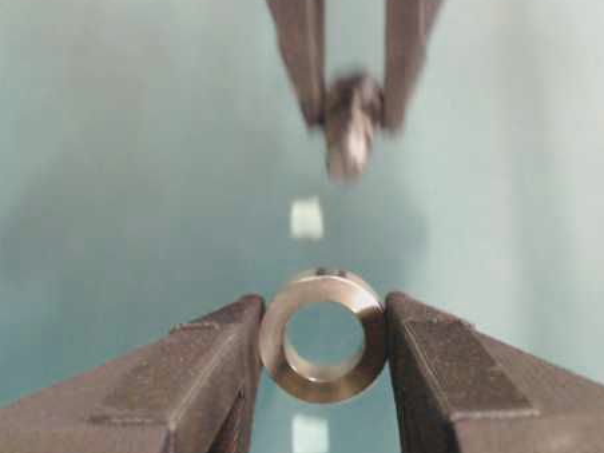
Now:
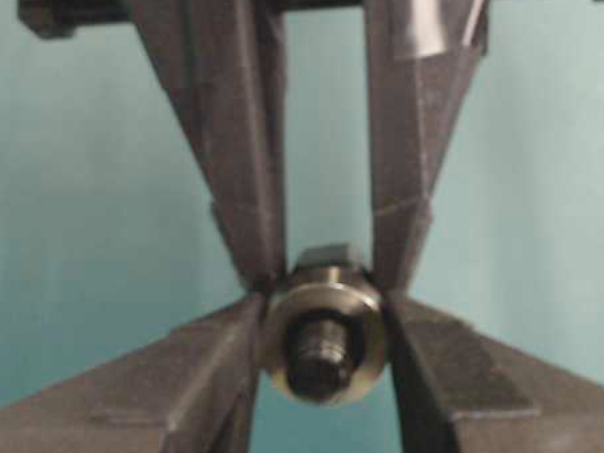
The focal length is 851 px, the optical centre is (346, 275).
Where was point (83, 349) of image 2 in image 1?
[151, 218]
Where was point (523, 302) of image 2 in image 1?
[506, 196]
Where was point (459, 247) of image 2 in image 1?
[455, 153]
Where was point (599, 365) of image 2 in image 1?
[566, 244]
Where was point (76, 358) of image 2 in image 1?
[146, 225]
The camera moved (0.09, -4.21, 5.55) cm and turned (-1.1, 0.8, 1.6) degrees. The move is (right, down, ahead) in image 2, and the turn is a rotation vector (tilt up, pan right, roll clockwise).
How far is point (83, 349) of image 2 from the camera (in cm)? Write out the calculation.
Same point in image 1: (151, 218)
Lens distortion: small
Without the rotation = (151, 218) rotated by (1.1, -0.8, -1.6) degrees = (136, 207)
Parallax in y = 207 − 349 = -142 px
Pixels from centre = 207 − 275 = -68 px
Depth = (focal length × move down − pixels from centre × move ahead) ÷ parallax = (851 × (-4.21) − (-68) × 5.55) ÷ (-142) = (-3582.71 − (-377.4)) ÷ (-142) = -3205.31 ÷ (-142) = 22.6 cm
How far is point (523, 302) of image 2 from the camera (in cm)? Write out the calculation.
Same point in image 1: (506, 196)
Lens distortion: small
Without the rotation = (506, 196) rotated by (1.1, -0.8, -1.6) degrees = (492, 175)
Parallax in y = 175 − 302 = -127 px
Pixels from centre = 175 − 275 = -100 px
Depth = (focal length × move down − pixels from centre × move ahead) ÷ parallax = (851 × (-4.21) − (-100) × 5.55) ÷ (-127) = (-3582.71 − (-555)) ÷ (-127) = -3027.71 ÷ (-127) = 23.8 cm
